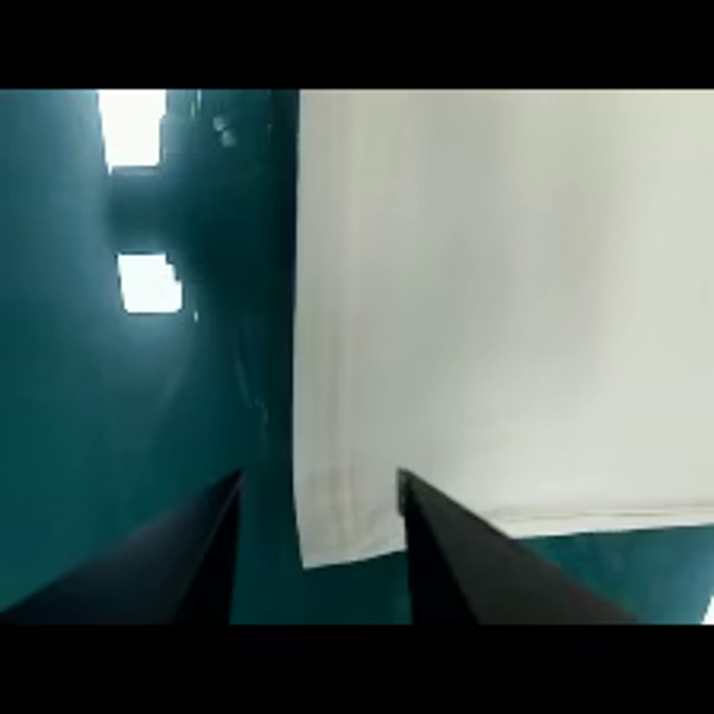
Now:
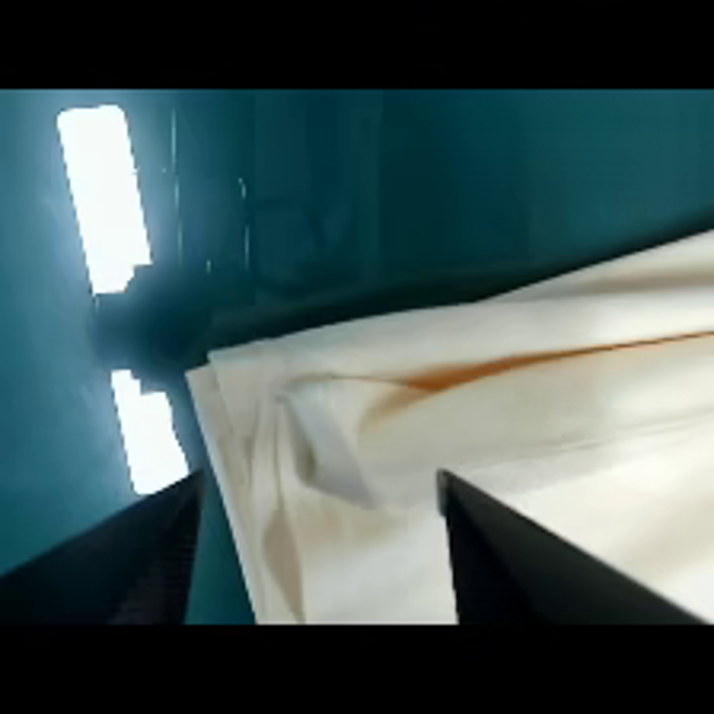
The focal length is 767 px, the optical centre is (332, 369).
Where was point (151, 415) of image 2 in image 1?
out of view
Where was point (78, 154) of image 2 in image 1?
out of view
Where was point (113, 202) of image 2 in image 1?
out of view
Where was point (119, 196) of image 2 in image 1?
out of view
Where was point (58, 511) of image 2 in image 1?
out of view
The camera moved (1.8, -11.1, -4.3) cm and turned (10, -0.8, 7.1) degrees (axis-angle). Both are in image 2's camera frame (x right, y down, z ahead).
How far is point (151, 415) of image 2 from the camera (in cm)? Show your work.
Same point in image 1: out of view, so can't triangulate
Depth by eye ≈ 21.8 cm
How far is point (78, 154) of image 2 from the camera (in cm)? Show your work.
Same point in image 1: out of view, so can't triangulate
Depth by eye ≈ 19.6 cm
